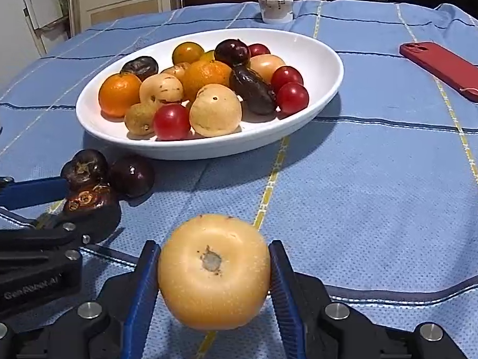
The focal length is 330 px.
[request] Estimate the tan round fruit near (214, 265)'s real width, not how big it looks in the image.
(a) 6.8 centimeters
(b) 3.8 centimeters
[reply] (b) 3.8 centimeters
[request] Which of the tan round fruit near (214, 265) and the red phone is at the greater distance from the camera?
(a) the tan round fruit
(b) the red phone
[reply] (b) the red phone
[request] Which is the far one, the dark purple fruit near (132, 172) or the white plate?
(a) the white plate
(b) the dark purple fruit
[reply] (a) the white plate
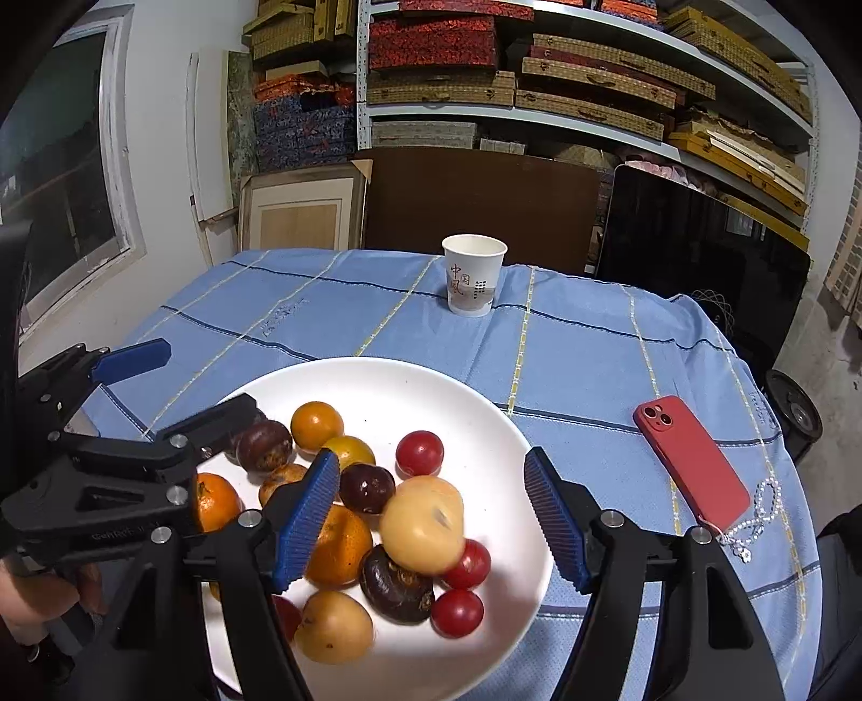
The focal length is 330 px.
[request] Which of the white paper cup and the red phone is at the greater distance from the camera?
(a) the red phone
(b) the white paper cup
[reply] (b) the white paper cup
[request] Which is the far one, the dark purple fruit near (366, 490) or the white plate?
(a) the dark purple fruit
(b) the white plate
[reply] (b) the white plate
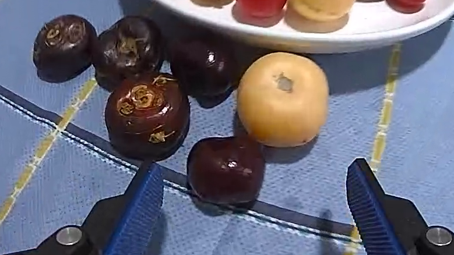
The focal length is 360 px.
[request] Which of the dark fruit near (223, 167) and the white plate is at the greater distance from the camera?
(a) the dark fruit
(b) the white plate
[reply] (b) the white plate
